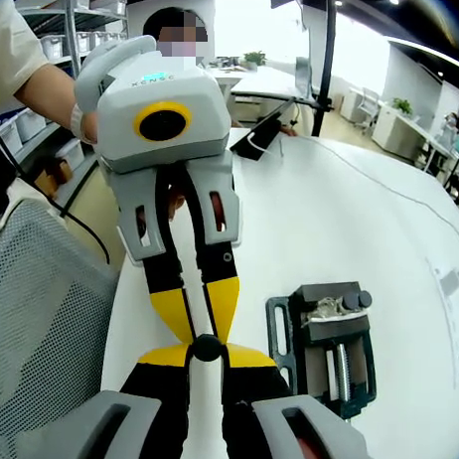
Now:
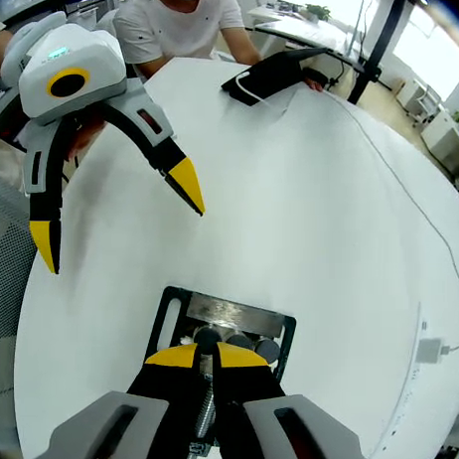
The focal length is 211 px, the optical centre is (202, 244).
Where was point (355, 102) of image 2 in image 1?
[318, 135]
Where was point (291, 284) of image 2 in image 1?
[343, 270]
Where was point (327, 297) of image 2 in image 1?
[367, 271]
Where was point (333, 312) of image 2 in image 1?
[375, 280]
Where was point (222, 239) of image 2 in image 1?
[288, 255]
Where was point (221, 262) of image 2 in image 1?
[294, 270]
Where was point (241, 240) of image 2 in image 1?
[300, 252]
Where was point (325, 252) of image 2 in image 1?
[352, 244]
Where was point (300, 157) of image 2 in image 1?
[308, 188]
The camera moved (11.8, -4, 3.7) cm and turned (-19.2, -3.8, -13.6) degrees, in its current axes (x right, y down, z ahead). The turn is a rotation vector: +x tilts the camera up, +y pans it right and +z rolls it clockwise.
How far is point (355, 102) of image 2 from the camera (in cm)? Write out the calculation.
In image 1: (318, 135)
Lens distortion: too large to triangulate
Depth ~ 44.6 cm
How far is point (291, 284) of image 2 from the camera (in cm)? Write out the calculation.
In image 1: (343, 270)
Lens distortion: too large to triangulate
Depth ~ 20.7 cm
